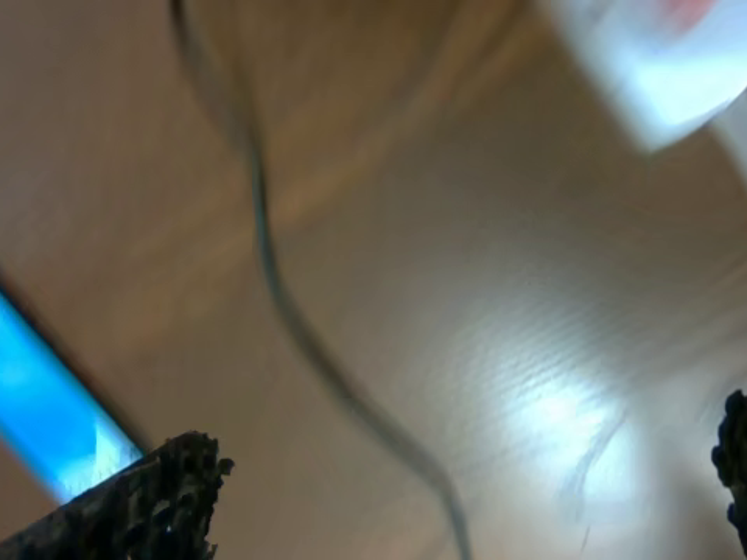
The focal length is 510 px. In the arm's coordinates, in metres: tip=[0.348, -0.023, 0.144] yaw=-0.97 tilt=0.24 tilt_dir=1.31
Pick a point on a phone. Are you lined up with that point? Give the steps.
Phone: at (17, 383)
Spot straight below the gripper: (498, 271)
Offset right in the image: about -0.286 m
Offset up in the image: about -0.080 m
Image right, in the arm's axes = (cos(yaw), sin(yaw)) = (cos(-0.97), sin(-0.97)) = (0.565, -0.825)
Image up, in the arm's axes = (-sin(yaw), cos(yaw)) = (0.825, 0.565)
Move = offset right * image right + offset up * image up = -0.286 * (0.565, -0.825) + (-0.080) * (0.825, 0.565) = (-0.228, 0.191) m
New position = tip + move = (0.348, -0.023) + (-0.228, 0.191) = (0.120, 0.168) m
Length of the move = sqrt((-0.228)^2 + 0.191^2) = 0.297 m
Lined up (within 0.02 m)? 0.297 >= 0.02, so no
